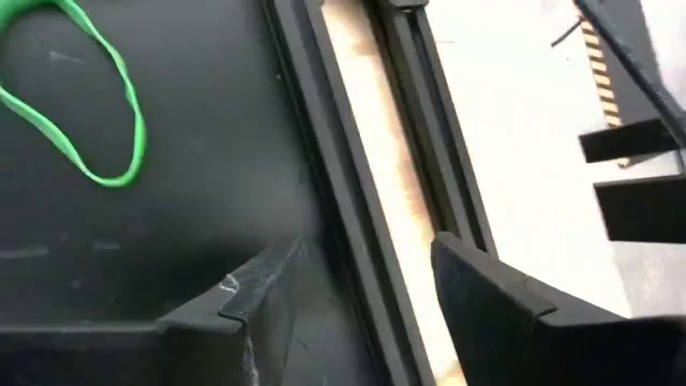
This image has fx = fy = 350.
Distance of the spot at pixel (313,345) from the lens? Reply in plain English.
The spot at pixel (313,345) sits 15.9 centimeters from the camera.

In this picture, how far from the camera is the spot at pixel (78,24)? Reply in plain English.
In camera coordinates, the spot at pixel (78,24) has a depth of 13.9 centimeters.

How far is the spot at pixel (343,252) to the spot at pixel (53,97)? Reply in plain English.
The actual distance between the spot at pixel (343,252) and the spot at pixel (53,97) is close to 13.6 centimeters.

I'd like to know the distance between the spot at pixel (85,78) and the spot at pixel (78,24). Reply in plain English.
Straight-line distance, the spot at pixel (85,78) to the spot at pixel (78,24): 2.2 centimeters.

